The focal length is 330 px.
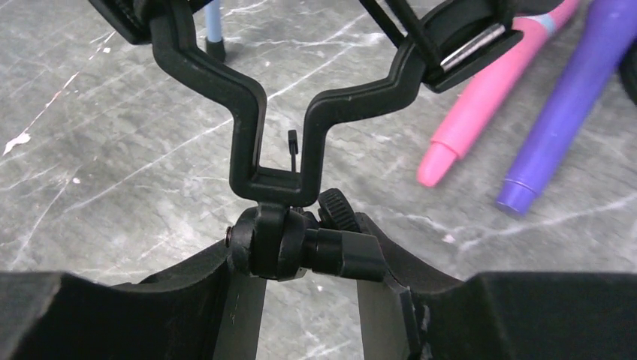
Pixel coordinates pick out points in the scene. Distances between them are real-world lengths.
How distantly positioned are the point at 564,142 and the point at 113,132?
41.9cm

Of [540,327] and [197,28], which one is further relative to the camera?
[197,28]

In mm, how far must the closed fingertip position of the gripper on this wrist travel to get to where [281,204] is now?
57

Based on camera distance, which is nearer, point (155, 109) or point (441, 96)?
point (441, 96)

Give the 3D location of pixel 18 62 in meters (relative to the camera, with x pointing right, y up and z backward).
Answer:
(-0.335, 0.127, -0.354)

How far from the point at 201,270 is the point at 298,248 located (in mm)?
25

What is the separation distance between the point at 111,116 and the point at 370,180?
27.3 centimetres

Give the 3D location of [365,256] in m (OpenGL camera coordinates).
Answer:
(0.011, -0.021, -0.089)

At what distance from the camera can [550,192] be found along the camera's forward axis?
11.36 inches

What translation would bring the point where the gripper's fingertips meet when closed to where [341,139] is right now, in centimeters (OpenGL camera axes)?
(2.2, 5.5, -16.2)

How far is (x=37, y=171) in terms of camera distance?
1.088 ft

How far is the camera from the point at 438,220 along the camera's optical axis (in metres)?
0.292

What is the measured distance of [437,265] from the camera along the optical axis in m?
0.286

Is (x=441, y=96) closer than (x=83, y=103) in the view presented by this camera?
Yes

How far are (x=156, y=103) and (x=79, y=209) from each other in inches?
5.12

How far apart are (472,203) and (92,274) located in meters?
0.364

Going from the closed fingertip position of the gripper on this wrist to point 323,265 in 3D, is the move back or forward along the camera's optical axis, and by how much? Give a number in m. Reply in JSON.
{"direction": "back", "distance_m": 0.058}

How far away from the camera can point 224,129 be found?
322mm

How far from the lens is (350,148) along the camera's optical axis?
0.309m

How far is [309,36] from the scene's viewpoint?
33.1 cm

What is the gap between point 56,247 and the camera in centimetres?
31.7

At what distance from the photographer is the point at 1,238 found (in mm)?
324

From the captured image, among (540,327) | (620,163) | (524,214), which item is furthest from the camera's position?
(620,163)

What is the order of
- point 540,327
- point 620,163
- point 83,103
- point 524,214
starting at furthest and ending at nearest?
point 83,103, point 620,163, point 524,214, point 540,327

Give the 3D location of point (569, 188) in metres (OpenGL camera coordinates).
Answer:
(0.218, -0.009, -0.288)

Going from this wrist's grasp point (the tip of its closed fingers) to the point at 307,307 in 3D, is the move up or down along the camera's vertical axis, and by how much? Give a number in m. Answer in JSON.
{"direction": "down", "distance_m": 0.096}

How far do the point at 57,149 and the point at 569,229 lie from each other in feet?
1.637
